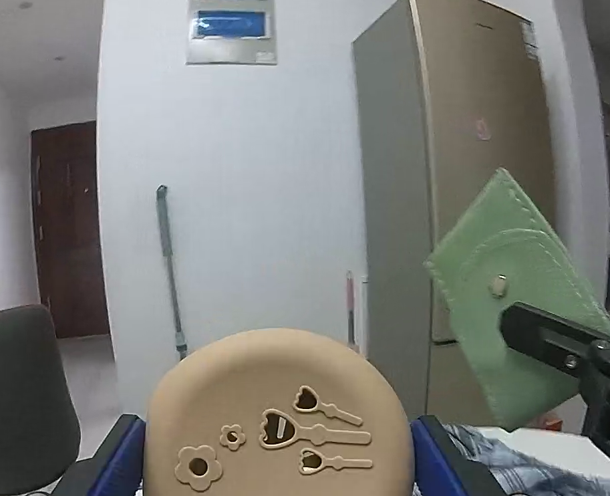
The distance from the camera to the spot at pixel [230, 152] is 1.41 meters.
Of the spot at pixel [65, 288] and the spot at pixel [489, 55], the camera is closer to the spot at pixel [489, 55].
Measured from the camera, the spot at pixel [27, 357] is 0.83 meters away.
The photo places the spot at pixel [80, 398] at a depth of 2.36 meters.
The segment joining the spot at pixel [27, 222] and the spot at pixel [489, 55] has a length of 3.96 meters.
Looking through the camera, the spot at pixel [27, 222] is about 3.34 meters away.
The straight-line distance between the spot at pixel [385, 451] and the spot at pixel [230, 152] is 1.40 meters.
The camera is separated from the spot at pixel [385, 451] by 0.10 meters.
